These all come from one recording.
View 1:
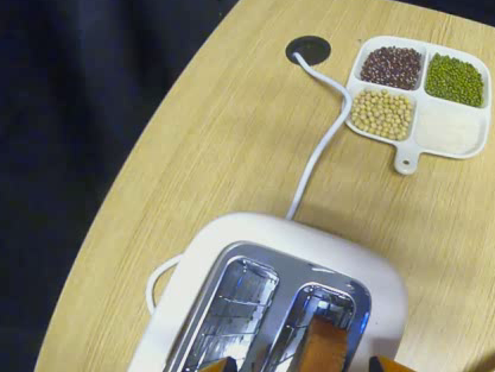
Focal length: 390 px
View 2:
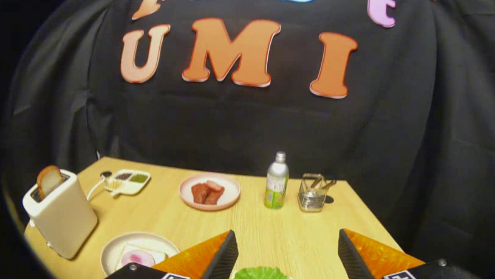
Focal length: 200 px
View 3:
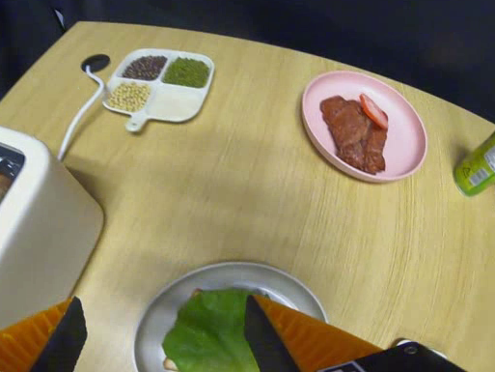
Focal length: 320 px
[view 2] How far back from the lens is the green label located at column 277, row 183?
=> around 53.7 cm
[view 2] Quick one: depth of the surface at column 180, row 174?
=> around 78.4 cm
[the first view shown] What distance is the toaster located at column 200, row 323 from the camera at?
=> around 19.3 cm
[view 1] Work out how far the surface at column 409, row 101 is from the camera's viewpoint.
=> around 38.9 cm
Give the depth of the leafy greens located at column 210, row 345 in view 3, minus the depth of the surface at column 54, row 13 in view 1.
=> -34.5 cm
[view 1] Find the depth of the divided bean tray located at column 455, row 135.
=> around 35.9 cm
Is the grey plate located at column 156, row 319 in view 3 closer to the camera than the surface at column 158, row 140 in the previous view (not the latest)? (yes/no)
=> yes
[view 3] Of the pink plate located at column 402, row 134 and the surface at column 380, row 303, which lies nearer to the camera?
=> the surface at column 380, row 303
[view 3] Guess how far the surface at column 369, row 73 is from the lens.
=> around 55.3 cm
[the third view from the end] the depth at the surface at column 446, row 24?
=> around 45.5 cm
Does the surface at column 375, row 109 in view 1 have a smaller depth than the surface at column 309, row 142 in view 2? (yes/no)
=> yes
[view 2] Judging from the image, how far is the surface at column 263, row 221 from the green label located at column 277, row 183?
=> around 13.2 cm
